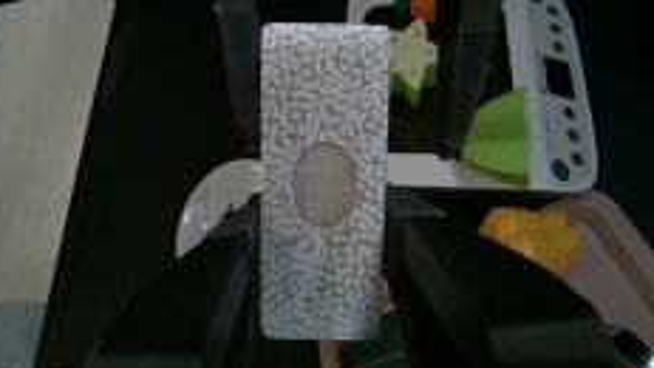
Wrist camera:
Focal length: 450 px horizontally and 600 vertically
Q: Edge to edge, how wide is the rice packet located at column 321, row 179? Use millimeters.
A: The span of the rice packet located at column 321, row 179 from edge to edge is 32 mm.
